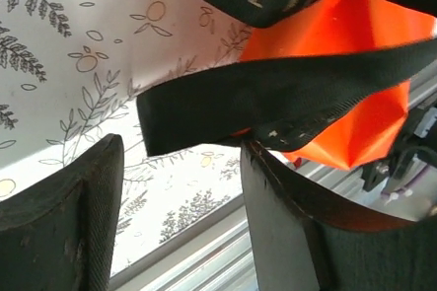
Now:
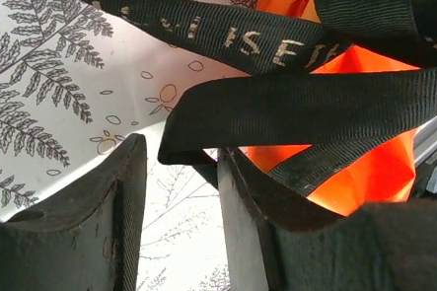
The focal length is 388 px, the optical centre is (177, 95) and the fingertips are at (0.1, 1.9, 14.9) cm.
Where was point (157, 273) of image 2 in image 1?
[137, 195]
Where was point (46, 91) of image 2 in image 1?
out of view
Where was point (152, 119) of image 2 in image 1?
[137, 37]
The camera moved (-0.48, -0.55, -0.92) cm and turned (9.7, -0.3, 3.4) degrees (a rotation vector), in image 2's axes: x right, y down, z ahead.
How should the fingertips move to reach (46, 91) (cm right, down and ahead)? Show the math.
Match in image 1: out of view, so can't triangulate
Estimated depth ≈ 13.1 cm
Right of the camera = (x − centre x) × depth ÷ focal length = (46 − 177) × 13.1 ÷ 388 = -4.4 cm
Down from the camera = (y − centre y) × depth ÷ focal length = (91 − 95) × 13.1 ÷ 388 = -0.1 cm
From the fingertips = (right, down, depth) − fingertips = (-4.4, -0.1, 13.1) − (0.1, 1.9, 14.9) = (-4.5, -2.0, -1.8) cm
Between the fingers? no
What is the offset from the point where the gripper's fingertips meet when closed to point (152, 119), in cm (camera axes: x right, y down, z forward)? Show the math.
Match in image 1: (137, 37)
Lens distortion: small
With the camera's turn undone = (137, 37) rotated by (-9.7, 0.3, -3.4) degrees = (138, 105)
Parallax in x = 138 − 152 = -14 px
Pixels from centre = 138 − 177 = -39 px
Depth = (focal length × move right − pixels from centre × move ahead) ÷ parallax = (388 × (-0.48) − (-39) × (-0.92)) ÷ (-14) = (-186.24 − 35.88) ÷ (-14) = -222.12 ÷ (-14) = 15.9 cm
Right of the camera = (x − centre x) × depth ÷ focal length = (152 − 177) × 15.9 ÷ 388 = -1.0 cm
Down from the camera = (y − centre y) × depth ÷ focal length = (119 − 95) × 15.9 ÷ 388 = 1.0 cm
From the fingertips = (right, down, depth) − fingertips = (-1.0, 1.0, 15.9) − (0.1, 1.9, 14.9) = (-1.1, -0.9, 1.0) cm
Between the fingers? maybe
